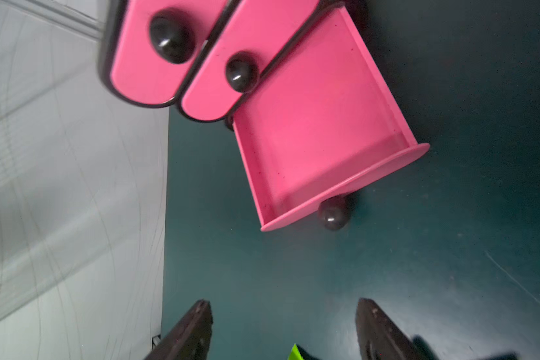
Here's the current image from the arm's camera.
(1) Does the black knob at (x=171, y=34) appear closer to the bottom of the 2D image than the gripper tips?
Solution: No
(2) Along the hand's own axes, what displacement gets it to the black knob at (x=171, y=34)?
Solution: 7.0 centimeters to the left / 10.9 centimeters up / 10.5 centimeters forward
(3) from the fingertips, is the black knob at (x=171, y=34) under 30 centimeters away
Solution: Yes
